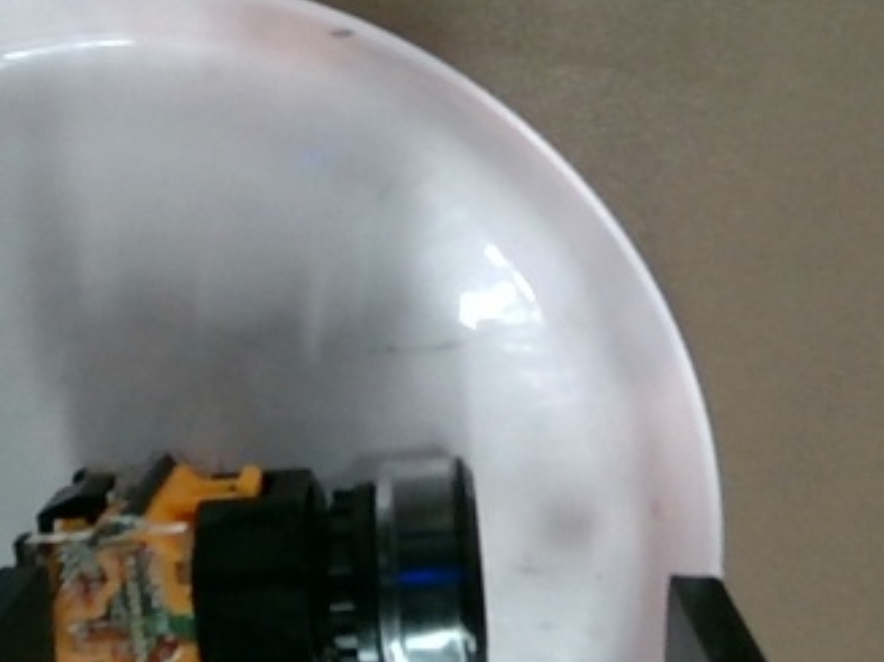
Check: the pale pink plate at pixel (112, 220) lies to the left of the end effector?
(A) Yes
(B) No
A
How far off is the orange switch at pixel (258, 606) from the hand's fingertips?
1.9 centimetres
The pale pink plate at pixel (112, 220): still ahead of the fingertips after they advance 3.1 centimetres in the direction they face?
(A) No
(B) Yes
A
